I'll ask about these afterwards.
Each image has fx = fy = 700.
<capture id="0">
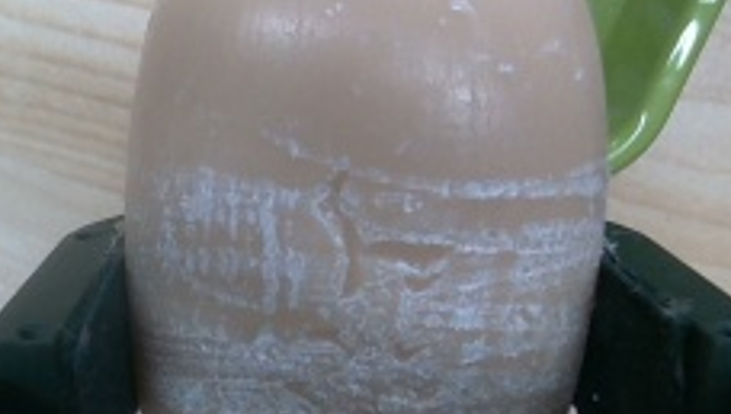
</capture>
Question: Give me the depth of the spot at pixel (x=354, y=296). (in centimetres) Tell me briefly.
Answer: The spot at pixel (x=354, y=296) sits 7.1 cm from the camera.

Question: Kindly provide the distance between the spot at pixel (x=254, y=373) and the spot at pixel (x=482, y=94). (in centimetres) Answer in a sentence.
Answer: From the spot at pixel (x=254, y=373) to the spot at pixel (x=482, y=94) it is 3.7 cm.

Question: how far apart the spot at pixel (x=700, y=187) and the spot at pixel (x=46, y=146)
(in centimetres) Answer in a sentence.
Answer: From the spot at pixel (x=700, y=187) to the spot at pixel (x=46, y=146) it is 15.9 cm.

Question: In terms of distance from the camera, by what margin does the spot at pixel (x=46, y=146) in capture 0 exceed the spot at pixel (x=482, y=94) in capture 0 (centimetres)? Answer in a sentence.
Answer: Relative to the spot at pixel (x=482, y=94) in capture 0, the spot at pixel (x=46, y=146) in capture 0 is further back by 9.0 cm.

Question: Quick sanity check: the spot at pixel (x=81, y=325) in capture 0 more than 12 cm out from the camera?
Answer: nope

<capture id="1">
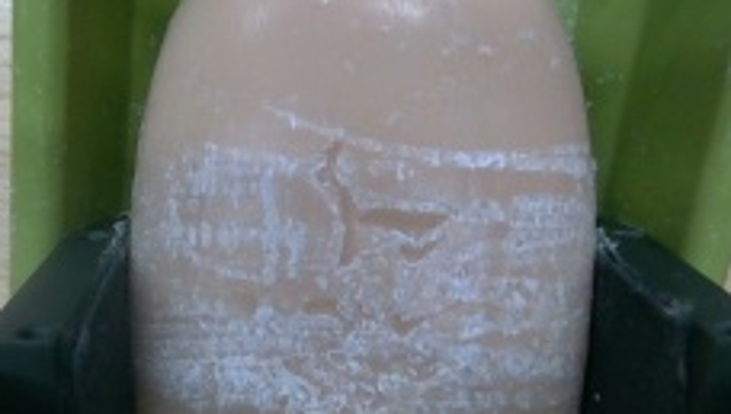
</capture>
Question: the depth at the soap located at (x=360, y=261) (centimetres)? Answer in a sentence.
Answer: Judging by eye, the soap located at (x=360, y=261) is 7.0 cm from the camera.

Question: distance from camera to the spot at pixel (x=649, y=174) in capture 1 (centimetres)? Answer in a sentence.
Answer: The camera is separated from the spot at pixel (x=649, y=174) in capture 1 by 9.4 cm.

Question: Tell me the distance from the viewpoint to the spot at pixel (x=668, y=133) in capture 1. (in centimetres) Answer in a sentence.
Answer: The range from the camera to the spot at pixel (x=668, y=133) in capture 1 is 9.9 cm.

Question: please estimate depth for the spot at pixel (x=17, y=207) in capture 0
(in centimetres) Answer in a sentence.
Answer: The camera sees the spot at pixel (x=17, y=207) in capture 0 at a depth of 16.1 cm.

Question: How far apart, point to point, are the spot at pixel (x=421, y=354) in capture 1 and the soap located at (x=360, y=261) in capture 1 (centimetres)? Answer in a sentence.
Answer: The spot at pixel (x=421, y=354) in capture 1 and the soap located at (x=360, y=261) in capture 1 sit about 1.2 cm from each other.

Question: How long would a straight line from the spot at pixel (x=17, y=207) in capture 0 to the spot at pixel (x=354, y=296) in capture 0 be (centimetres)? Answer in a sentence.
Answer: Measured point to point, the spot at pixel (x=17, y=207) in capture 0 and the spot at pixel (x=354, y=296) in capture 0 are 12.2 cm apart.

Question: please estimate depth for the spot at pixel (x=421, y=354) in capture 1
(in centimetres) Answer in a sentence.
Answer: The spot at pixel (x=421, y=354) in capture 1 lies at roughly 7.3 cm from the camera.

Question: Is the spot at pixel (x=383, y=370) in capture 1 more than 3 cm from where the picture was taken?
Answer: yep

